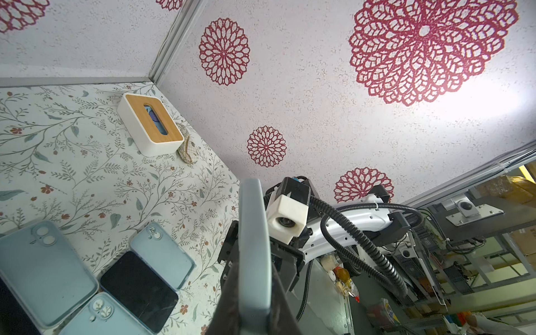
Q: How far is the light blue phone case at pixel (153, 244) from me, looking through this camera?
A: around 43.5 cm
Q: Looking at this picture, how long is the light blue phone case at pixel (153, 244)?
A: around 14.9 cm
